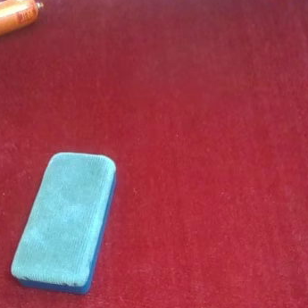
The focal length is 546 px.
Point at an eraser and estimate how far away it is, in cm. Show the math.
Pixel: (63, 221)
Endpoints: (31, 211), (104, 230)
Size in pixels = sqrt((104 - 31)**2 + (230 - 211)**2) = 75 px
Real size ~ 5.6 cm
Depth = focal length * real size / size in pixels = 546 * 5.6 / 75 = 40.8 cm
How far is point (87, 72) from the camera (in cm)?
52.3
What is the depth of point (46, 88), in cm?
51.5
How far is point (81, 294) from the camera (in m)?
0.394
